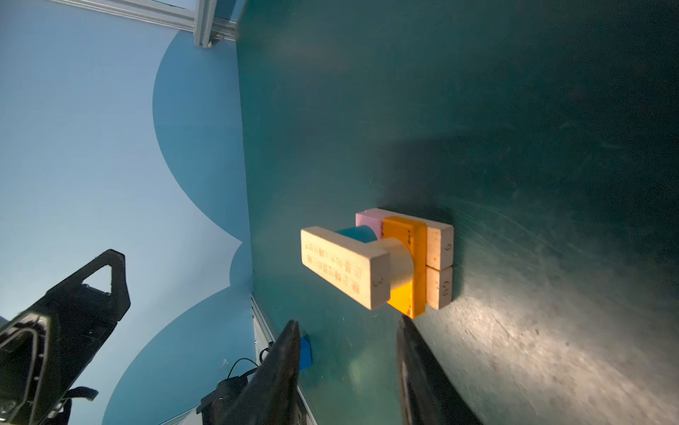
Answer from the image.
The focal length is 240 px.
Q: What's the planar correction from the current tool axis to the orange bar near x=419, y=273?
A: The gripper should go 5.1 cm right and 2.3 cm down.
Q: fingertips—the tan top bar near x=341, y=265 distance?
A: Around 3.9 cm, I'd say.
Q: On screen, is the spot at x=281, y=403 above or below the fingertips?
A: The spot at x=281, y=403 appears below the fingertips in the image.
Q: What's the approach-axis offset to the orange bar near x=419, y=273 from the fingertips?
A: Approximately 5.2 cm.
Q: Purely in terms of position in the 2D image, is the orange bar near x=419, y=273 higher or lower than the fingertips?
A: The orange bar near x=419, y=273 is higher in the 2D image.
